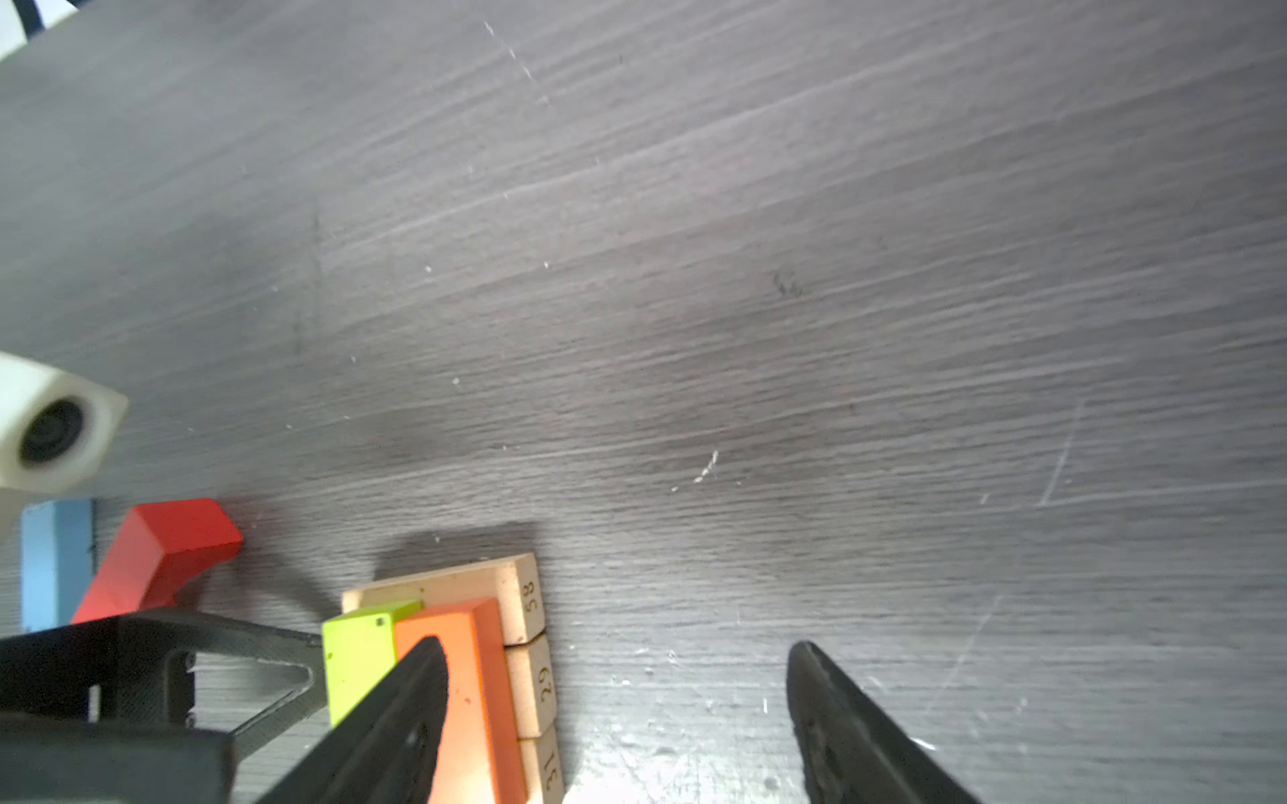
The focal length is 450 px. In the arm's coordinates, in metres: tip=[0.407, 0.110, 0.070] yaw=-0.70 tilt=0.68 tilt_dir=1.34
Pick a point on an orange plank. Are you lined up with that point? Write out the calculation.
Orange plank: at (466, 696)
Going straight down, the gripper lands at: (678, 590)
Gap right in the picture ~ -0.024 m
Gap up in the picture ~ -0.002 m
Picture right, in the arm's axes = (cos(yaw), sin(yaw)) = (cos(-0.70), sin(-0.70)) = (0.765, -0.644)
Picture up, in the arm's axes = (-sin(yaw), cos(yaw)) = (0.644, 0.765)
Move = gap right * picture right + gap up * picture up = -0.024 * (0.765, -0.644) + (-0.002) * (0.644, 0.765) = (-0.020, 0.014) m
Target = tip + move = (0.407, 0.110) + (-0.020, 0.014) = (0.387, 0.124) m
Length of the move = sqrt((-0.020)**2 + 0.014**2) = 0.024 m
Lined up (within 0.02 m)? 0.024 >= 0.02, so no
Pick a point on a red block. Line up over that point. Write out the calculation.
Red block: at (160, 557)
Going straight down, the gripper lands at: (678, 590)
Gap right in the picture ~ -0.204 m
Gap up in the picture ~ 0.006 m
Picture right, in the arm's axes = (cos(yaw), sin(yaw)) = (cos(-0.70), sin(-0.70)) = (0.765, -0.644)
Picture up, in the arm's axes = (-sin(yaw), cos(yaw)) = (0.644, 0.765)
Move = gap right * picture right + gap up * picture up = -0.204 * (0.765, -0.644) + 0.006 * (0.644, 0.765) = (-0.152, 0.136) m
Target = tip + move = (0.407, 0.110) + (-0.152, 0.136) = (0.255, 0.246) m
Length of the move = sqrt((-0.152)**2 + 0.136**2) = 0.204 m
Lined up to begin with (within 0.02 m)? 0.204 >= 0.02, so no
